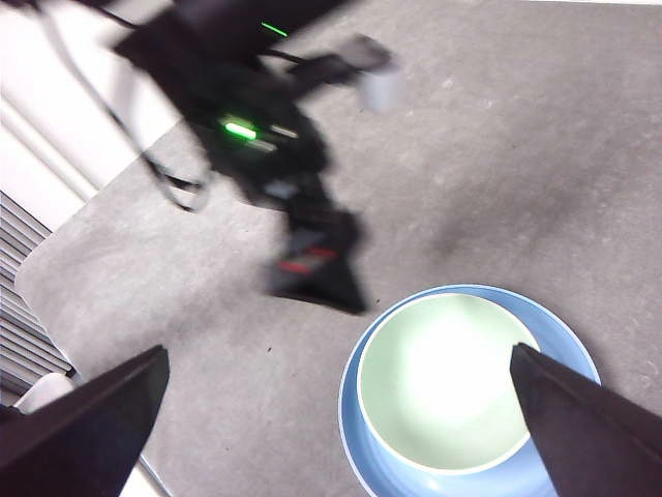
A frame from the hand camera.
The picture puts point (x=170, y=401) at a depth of 48.2 cm.
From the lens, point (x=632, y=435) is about 7.8 cm away.
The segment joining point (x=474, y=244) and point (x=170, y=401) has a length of 35.0 cm.
